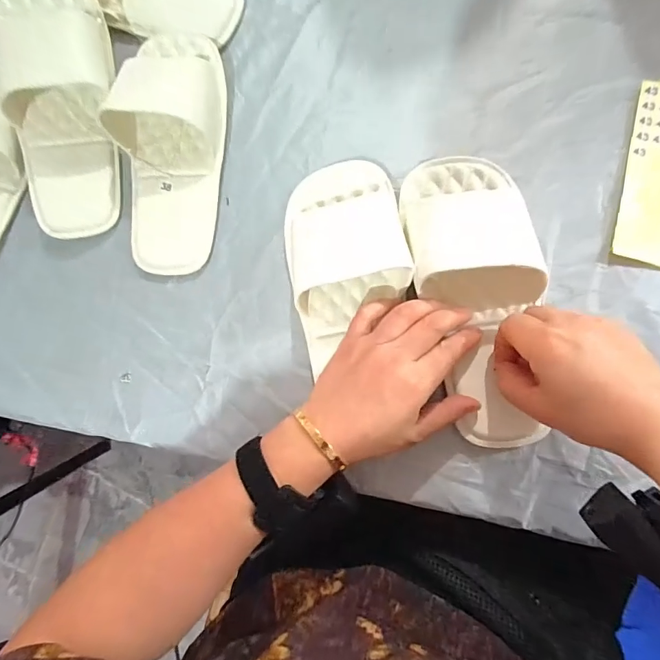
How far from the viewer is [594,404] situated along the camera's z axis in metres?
0.243

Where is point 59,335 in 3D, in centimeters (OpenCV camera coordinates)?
(-26.4, 0.5, 40.9)

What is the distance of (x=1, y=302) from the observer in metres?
0.415

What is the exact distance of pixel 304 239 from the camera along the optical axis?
0.354 meters

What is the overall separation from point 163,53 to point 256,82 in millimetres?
96

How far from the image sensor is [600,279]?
13.43 inches

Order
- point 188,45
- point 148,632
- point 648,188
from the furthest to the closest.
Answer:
point 188,45, point 648,188, point 148,632

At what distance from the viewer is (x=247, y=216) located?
38.5cm

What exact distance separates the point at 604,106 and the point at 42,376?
57.1 cm

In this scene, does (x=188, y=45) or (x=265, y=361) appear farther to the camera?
(x=188, y=45)

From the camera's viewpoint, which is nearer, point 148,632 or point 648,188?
point 148,632

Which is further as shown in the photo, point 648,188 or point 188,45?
point 188,45

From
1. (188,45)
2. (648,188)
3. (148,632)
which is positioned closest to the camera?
(148,632)

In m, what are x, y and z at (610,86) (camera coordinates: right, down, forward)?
(0.242, -0.211, 0.362)

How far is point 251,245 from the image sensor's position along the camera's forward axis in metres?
0.382

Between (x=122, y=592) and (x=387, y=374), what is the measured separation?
221 mm

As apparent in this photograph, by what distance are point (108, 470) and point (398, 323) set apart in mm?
1073

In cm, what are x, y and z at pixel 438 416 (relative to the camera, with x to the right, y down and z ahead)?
(8.0, 6.4, 30.9)

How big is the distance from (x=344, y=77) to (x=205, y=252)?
0.209 metres

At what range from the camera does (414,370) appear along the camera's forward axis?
0.946 ft

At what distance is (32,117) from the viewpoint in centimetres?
40.0

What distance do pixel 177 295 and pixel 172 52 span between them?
0.239 metres

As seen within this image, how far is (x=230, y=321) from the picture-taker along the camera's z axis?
375mm
